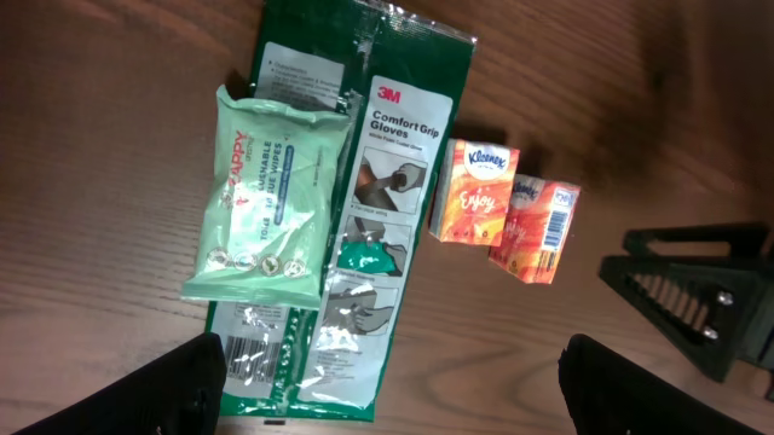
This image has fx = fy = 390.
[request] Could a small leftward step, from the camera's view, help line the gripper up with the barcode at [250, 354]?
[reply] Yes
[request] If someone looks at a mirrored copy of this photo, which side, right or left, should they search for the barcode?
[reply] Right
